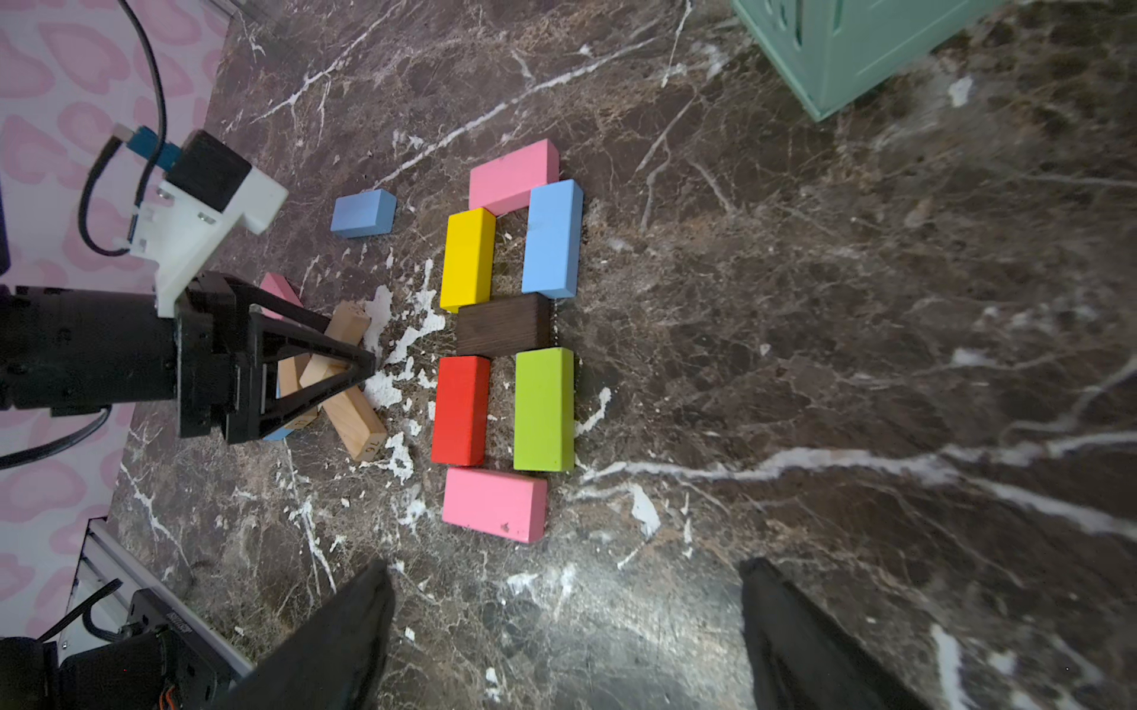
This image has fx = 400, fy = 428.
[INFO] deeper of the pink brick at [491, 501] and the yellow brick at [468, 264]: yellow brick
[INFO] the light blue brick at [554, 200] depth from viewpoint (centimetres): 22.9
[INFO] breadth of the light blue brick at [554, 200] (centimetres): 3.2
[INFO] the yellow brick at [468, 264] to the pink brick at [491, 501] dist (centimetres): 13.6
